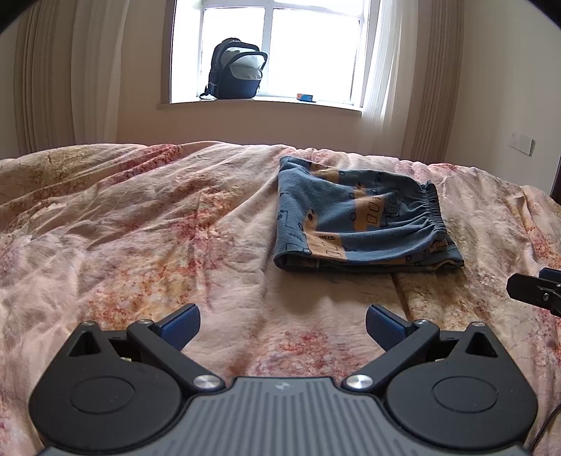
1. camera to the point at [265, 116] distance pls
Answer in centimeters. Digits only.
144.7
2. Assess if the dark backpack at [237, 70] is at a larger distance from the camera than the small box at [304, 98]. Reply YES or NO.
NO
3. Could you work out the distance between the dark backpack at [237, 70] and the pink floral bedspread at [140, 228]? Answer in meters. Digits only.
1.468
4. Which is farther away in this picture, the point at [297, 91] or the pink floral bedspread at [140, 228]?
point at [297, 91]
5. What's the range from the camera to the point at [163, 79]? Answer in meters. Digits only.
1.224
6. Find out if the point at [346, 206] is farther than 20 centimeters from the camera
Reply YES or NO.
YES
